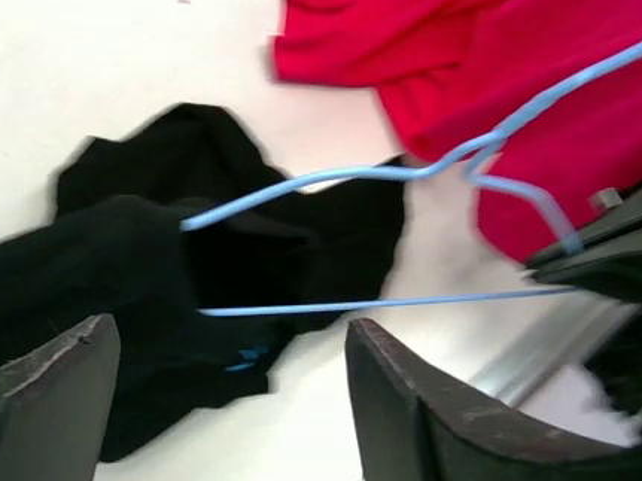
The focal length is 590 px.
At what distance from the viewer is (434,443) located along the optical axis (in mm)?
81

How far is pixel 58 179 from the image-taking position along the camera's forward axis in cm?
49.8

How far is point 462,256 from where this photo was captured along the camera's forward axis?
1.973 ft

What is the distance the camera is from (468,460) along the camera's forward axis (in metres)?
0.068

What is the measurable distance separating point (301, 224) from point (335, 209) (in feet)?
0.123

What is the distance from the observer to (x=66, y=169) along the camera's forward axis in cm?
50.3

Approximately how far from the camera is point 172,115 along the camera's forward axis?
53.9cm

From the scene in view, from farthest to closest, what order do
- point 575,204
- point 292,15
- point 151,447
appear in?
point 292,15, point 151,447, point 575,204

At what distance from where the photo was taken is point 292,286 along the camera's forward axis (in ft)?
1.661

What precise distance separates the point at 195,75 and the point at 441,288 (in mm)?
325

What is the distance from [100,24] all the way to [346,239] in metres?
0.332

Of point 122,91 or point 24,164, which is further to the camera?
point 122,91

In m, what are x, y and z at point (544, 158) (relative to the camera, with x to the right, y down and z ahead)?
(0.162, -0.060, 0.453)

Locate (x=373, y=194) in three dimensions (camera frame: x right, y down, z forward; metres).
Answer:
(0.049, -0.044, 0.578)

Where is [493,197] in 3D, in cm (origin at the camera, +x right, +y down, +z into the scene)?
(13.4, -3.3, 47.7)

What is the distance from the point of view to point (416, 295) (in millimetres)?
576

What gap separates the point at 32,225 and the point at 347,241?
0.291 meters

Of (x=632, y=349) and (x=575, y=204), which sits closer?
(x=575, y=204)

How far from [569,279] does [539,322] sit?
0.946 feet

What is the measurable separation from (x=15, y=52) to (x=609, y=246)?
53.9cm

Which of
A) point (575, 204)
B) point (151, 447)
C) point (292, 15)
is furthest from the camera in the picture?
point (292, 15)

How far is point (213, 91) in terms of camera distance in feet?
1.937

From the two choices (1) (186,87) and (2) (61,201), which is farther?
(1) (186,87)
